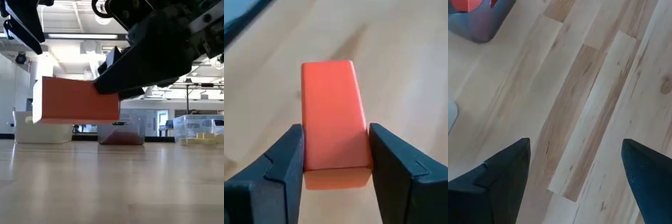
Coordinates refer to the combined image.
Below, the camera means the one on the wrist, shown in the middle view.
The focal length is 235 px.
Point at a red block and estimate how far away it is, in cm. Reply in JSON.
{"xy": [331, 118], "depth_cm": 10.9}
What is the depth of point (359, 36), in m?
0.238
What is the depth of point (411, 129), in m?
0.174
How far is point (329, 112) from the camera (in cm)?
11.1
